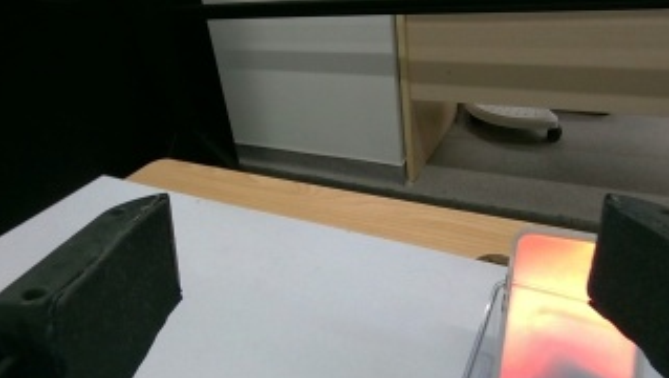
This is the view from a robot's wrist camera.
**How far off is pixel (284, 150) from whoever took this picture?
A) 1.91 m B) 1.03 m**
A

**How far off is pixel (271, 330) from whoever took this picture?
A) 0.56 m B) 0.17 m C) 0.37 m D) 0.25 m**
C

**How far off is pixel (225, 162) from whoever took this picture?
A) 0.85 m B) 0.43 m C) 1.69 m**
C

